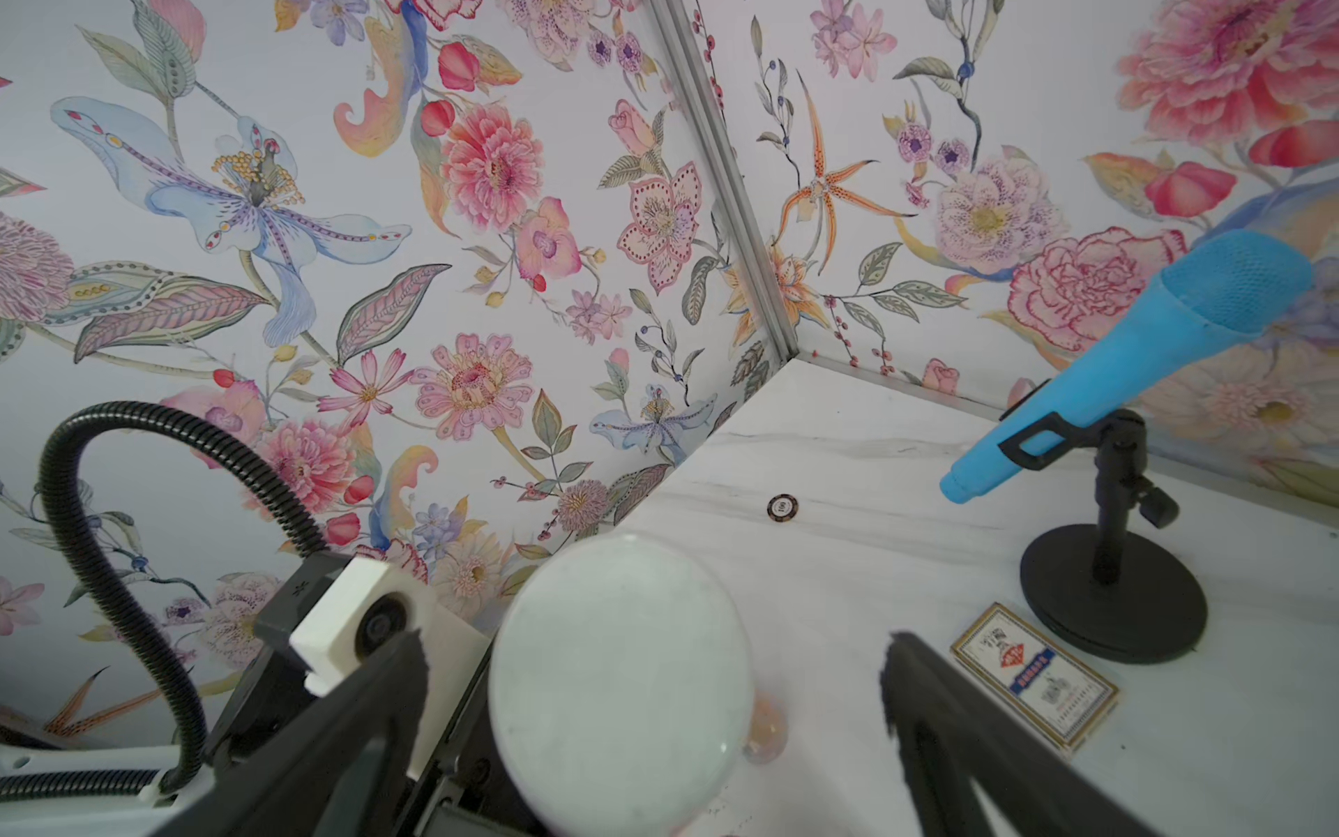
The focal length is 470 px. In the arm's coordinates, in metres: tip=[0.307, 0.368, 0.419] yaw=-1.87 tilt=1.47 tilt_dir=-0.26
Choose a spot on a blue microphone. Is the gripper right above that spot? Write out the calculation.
Blue microphone: at (1206, 306)
Going straight down, the gripper lands: below the picture
Offset right in the picture ~ 0.249 m
Offset up in the picture ~ 0.167 m
Picture right, in the arm's axes = (cos(yaw), sin(yaw)) = (cos(-1.87), sin(-1.87)) = (-0.295, -0.956)
Picture up, in the arm's axes = (-sin(yaw), cos(yaw)) = (0.956, -0.295)
Move = offset right * picture right + offset up * picture up = 0.249 * (-0.295, -0.956) + 0.167 * (0.956, -0.295) = (0.086, -0.287) m
New position = tip + move = (0.307, 0.368) + (0.086, -0.287) = (0.393, 0.081) m
Length of the move = sqrt(0.086**2 + (-0.287)**2) = 0.300 m
Lined up (within 0.02 m)? 0.300 >= 0.02, so no
